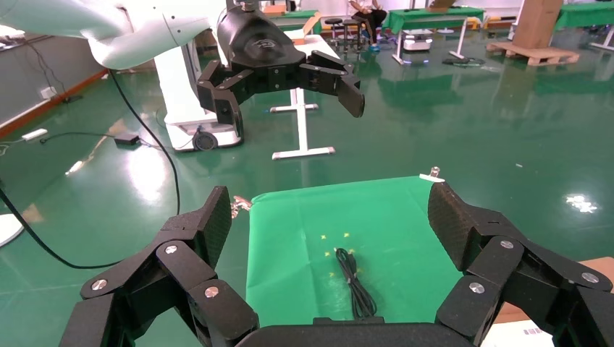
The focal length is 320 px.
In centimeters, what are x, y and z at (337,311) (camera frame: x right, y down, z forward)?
(5.7, 27.4, 64.1)

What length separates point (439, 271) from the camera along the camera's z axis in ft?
2.35

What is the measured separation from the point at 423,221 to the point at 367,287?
0.28 m

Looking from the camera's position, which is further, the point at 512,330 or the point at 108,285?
the point at 512,330

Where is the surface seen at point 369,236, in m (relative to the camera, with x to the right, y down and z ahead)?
(0.157, 0.155, 0.819)

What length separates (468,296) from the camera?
78 millimetres

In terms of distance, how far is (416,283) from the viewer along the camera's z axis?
2.274 feet

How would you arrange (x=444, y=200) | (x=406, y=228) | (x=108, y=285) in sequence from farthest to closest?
(x=406, y=228) > (x=444, y=200) > (x=108, y=285)

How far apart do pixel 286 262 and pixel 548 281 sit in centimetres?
69.6

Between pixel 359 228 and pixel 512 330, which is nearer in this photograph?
pixel 512 330

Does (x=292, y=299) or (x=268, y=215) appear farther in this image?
(x=268, y=215)

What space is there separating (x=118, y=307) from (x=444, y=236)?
12.1 centimetres

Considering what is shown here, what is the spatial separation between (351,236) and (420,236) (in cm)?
17.8

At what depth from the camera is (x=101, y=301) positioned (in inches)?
3.17

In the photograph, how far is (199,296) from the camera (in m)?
0.08

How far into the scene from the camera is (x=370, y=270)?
725 millimetres

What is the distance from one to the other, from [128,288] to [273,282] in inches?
25.67

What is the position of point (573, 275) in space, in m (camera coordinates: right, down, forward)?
(0.074, 0.028, 0.088)

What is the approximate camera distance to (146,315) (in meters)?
0.10

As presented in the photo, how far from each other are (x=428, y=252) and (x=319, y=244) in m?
0.27

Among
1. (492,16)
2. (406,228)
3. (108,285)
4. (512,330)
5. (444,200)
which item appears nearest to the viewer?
(108,285)

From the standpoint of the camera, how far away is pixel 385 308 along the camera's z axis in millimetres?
643

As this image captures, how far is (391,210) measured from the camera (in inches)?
35.55
